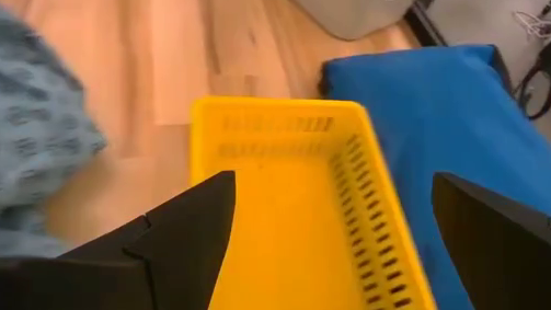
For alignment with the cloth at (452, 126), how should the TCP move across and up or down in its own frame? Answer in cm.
8.9 cm right and 3.1 cm down
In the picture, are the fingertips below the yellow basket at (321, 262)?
no
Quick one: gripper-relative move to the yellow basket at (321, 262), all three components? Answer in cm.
0.1 cm left, 10.7 cm down and 8.5 cm forward
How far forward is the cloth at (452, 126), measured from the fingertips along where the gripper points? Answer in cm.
13.0 cm
